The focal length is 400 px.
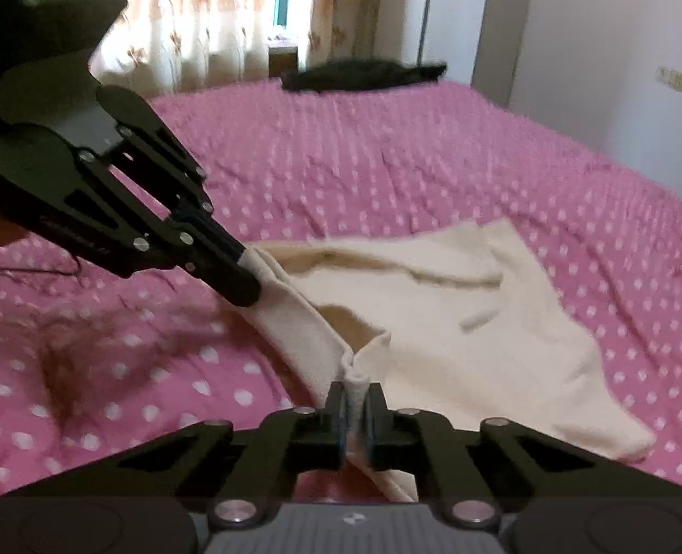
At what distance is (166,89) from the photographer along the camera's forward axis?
1763 mm

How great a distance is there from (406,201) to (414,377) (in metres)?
0.285

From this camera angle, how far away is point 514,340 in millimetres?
298

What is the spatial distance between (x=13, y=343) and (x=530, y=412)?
0.325 meters

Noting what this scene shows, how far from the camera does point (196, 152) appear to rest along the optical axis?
0.551 metres

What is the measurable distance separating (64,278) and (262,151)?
300 mm

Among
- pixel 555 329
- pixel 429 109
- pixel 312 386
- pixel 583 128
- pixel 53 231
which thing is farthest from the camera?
pixel 583 128

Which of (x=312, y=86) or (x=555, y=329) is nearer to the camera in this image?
(x=555, y=329)

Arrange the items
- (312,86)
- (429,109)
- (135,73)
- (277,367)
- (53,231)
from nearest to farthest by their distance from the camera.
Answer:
(53,231) < (277,367) < (429,109) < (312,86) < (135,73)

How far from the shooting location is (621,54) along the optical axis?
1449 mm

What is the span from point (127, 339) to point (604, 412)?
0.327 m

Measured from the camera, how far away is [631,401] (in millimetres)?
264

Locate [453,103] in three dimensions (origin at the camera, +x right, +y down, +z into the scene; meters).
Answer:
(0.314, -0.493, 1.041)

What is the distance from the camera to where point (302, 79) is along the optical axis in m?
1.241

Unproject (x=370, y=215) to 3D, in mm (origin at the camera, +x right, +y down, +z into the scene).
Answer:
(34, -69, 453)

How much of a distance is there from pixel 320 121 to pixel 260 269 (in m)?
0.559

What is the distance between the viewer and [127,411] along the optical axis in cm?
18.0

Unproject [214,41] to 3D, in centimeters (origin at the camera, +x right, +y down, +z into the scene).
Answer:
(-66.1, -122.4, 176.7)

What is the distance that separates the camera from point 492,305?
0.330 metres

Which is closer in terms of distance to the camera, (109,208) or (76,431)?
(109,208)

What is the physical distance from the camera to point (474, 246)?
38.8 centimetres

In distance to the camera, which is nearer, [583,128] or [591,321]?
[591,321]

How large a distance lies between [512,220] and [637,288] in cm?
16.0
